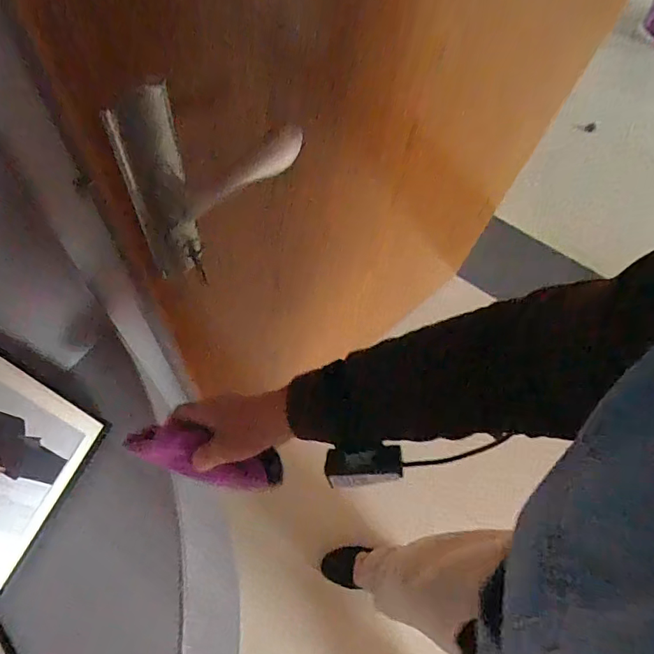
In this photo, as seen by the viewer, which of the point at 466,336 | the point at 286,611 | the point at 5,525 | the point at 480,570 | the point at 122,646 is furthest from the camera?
the point at 286,611

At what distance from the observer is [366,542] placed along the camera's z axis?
1.150 meters

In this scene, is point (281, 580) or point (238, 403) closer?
point (238, 403)

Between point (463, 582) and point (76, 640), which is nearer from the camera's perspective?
point (76, 640)

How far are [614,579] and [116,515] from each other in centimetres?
51.2

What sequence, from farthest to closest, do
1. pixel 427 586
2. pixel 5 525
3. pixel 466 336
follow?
pixel 427 586 > pixel 5 525 > pixel 466 336

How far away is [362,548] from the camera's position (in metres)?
1.145

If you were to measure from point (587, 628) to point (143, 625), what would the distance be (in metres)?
0.489

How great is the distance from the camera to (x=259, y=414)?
17.90 inches

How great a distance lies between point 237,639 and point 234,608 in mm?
59

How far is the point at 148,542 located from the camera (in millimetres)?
544

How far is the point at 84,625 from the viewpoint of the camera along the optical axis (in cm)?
48.0

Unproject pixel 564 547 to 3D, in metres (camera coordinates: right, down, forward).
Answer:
(0.102, 0.096, 0.220)

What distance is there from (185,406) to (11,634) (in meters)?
0.289

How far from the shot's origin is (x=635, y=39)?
2.004 metres

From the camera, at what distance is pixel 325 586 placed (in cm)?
111.1

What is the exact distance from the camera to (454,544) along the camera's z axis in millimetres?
715

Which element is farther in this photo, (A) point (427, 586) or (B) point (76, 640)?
(A) point (427, 586)

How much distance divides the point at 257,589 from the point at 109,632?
25.53 inches

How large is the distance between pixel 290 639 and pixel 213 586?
209mm

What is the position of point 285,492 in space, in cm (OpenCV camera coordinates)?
(-10.2, 39.4, 112.7)

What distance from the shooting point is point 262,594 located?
1.075 meters

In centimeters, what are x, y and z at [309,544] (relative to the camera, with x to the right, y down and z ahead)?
(-4.6, 51.7, 112.9)
